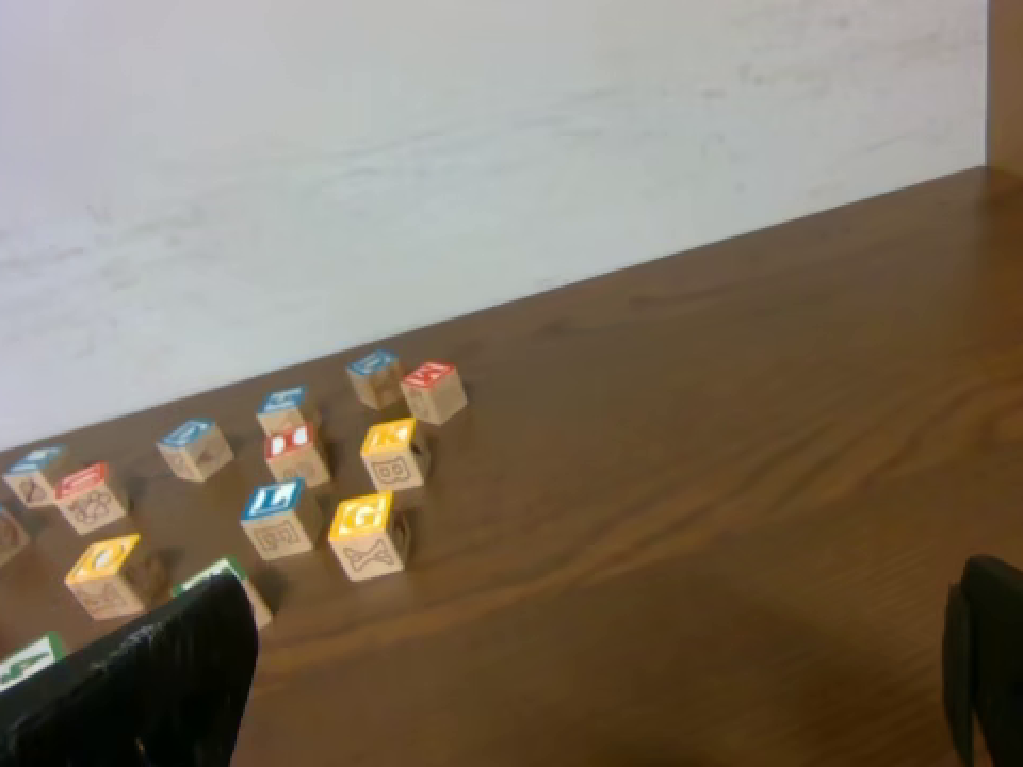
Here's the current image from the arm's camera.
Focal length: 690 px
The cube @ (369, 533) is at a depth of 0.342 m.
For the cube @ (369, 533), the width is 0.037 m.
